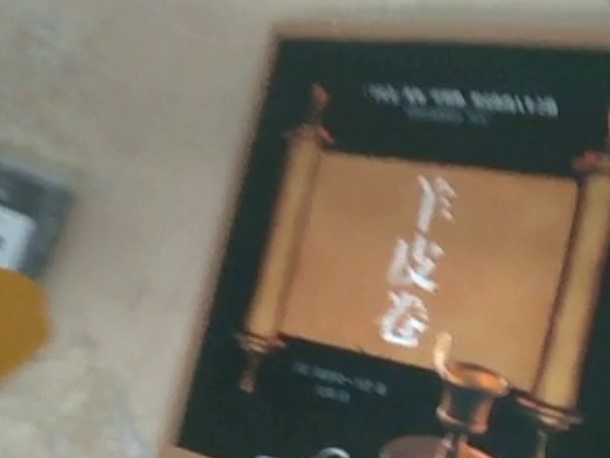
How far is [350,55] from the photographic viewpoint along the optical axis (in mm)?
269

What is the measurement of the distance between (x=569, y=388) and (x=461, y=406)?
1.15 inches

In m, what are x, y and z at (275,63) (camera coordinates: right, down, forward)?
(-0.010, -0.055, 0.283)

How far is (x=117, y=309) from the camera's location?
29.7cm

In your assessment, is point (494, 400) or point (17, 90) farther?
point (17, 90)

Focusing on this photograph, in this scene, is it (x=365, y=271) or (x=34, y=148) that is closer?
(x=365, y=271)

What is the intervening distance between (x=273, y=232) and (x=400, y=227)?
43mm

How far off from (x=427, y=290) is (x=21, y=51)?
0.712 feet

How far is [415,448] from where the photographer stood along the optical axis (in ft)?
0.727

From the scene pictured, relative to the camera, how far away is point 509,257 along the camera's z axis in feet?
0.734

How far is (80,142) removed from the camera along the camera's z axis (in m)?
0.325

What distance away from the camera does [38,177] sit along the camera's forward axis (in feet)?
1.058

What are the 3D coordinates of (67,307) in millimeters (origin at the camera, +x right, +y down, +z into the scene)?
(-90, 30, 307)

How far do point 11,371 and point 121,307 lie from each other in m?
0.138

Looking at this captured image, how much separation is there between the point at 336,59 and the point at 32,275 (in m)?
0.139

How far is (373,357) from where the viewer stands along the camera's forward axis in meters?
0.234

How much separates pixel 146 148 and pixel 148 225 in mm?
30

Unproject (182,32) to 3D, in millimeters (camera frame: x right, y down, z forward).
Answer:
(-46, -73, 316)

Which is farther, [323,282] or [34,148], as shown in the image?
[34,148]

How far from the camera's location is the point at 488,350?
8.64 inches

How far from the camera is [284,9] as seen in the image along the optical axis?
297mm
